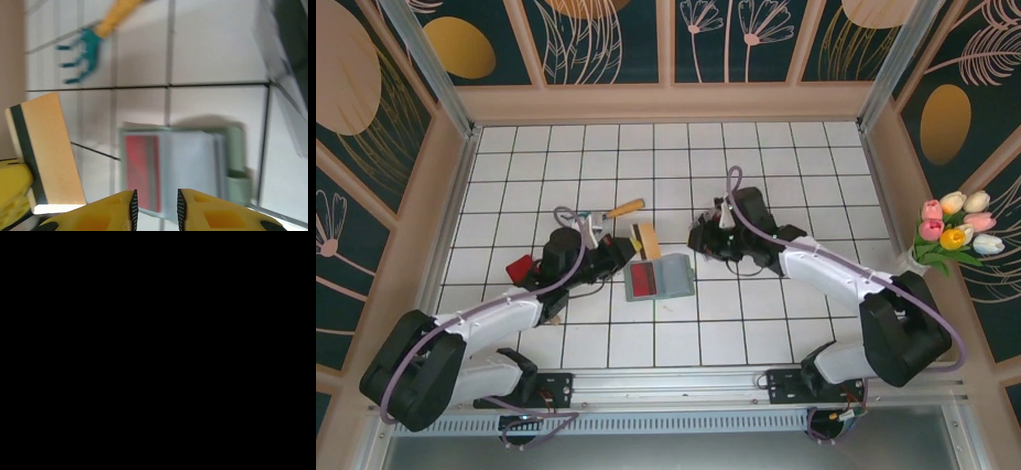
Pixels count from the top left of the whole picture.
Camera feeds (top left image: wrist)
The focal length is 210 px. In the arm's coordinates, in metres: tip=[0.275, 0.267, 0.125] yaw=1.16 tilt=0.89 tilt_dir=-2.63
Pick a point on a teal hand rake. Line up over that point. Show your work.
Teal hand rake: pixel (82, 54)
Where the gripper would land: (250, 166)
Error right in the image ≈ -0.254 m
Error up in the image ≈ 0.159 m
Image right, in the arm's axes = (cos(yaw), sin(yaw)) = (cos(1.16), sin(1.16)) = (0.399, 0.917)
Image up, in the arm's axes = (-sin(yaw), cos(yaw)) = (-0.917, 0.399)
Move = error right × image right + error up × image up = -0.254 × (0.399, 0.917) + 0.159 × (-0.917, 0.399) = (-0.247, -0.169) m
New position = tip + move = (0.275, 0.267) + (-0.247, -0.169) = (0.028, 0.098) m
Distance to move = √((-0.247)² + (-0.169)²) = 0.299 m
Lined up before the move (within 0.02 m)? 0.299 ≥ 0.02, so no
